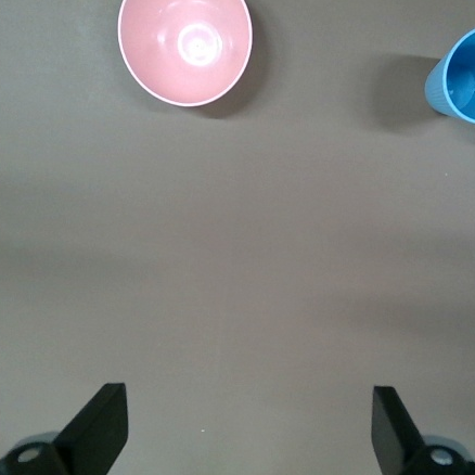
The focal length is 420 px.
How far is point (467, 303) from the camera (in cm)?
52.7
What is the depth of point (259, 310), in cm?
54.3
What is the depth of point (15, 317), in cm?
56.2
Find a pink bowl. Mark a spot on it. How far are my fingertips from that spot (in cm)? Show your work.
Where the fingertips would meet: at (253, 395), depth ≈ 16.4 cm
Pink bowl: at (183, 29), depth ≈ 45.3 cm
Forward = object depth - fingertip depth = 45.3 - 16.4 = 28.9 cm
Right of the fingertips ≈ -9.5 cm
Down from the fingertips ≈ -29.1 cm
Straight-line distance = sqrt(forward^2 + right^2 + down^2) = sqrt(28.9^2 + (-9.5)^2 + (-29.1)^2) = 42.1 cm
